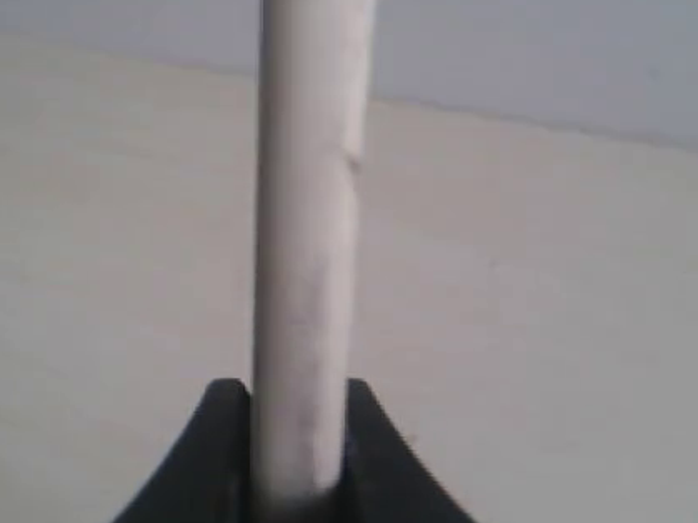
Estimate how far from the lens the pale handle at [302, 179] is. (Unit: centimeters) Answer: 7.7
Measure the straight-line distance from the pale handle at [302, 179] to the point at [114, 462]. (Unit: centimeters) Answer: 28.5
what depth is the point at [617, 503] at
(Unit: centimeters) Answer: 31.3
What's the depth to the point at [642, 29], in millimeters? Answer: 422
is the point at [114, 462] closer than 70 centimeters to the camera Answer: Yep
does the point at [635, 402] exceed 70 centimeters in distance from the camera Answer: Nope
